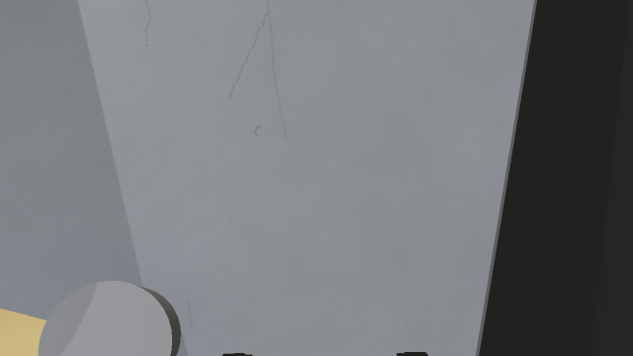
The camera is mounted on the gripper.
[request] Tell me the distance between the camera and the cap @ (112, 323). I need it in mm. Answer in a sentence.
[reply] It's 101 millimeters away.
[request] Give the depth of point (542, 176) relative to the camera. I need it in mm. Tell me briefly.
[reply] Maybe 575 millimeters.
[request] Going by depth from the camera, is point (610, 222) the nearer one relative to point (320, 76)? Answer yes or no.
[reply] no
[request] How far does the camera sit from point (395, 157)? I need it in mm. Tell me briefly.
[reply] Looks like 150 millimeters.
[request] distance from the cap @ (112, 323) to point (215, 39)? I need it in mm. Answer in a sentence.
[reply] It's about 83 millimeters.
